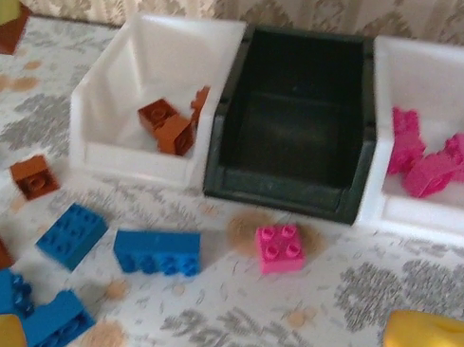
the pink square brick seen at (280, 246) grip opening (meters) ... 0.03
physical length of the long blue brick seen at (159, 251) (meters) ... 0.06
which nearer the patterned tablecloth seen at (207, 343) or the pink bricks seen at (430, 168) ... patterned tablecloth
the long blue brick seen at (159, 251) depth estimate (meters) ... 0.27
